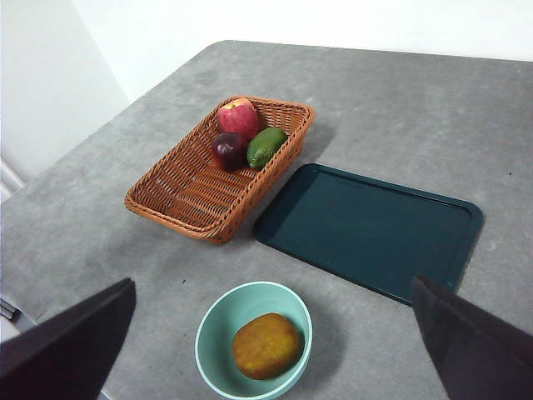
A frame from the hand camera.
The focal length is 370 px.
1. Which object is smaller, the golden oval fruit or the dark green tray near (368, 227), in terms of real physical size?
golden oval fruit
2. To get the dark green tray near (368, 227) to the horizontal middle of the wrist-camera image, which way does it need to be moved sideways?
left
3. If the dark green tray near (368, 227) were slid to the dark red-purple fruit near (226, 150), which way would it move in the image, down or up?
up
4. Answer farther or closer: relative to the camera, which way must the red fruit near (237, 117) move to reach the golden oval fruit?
closer
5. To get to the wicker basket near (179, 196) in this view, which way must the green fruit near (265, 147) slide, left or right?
left
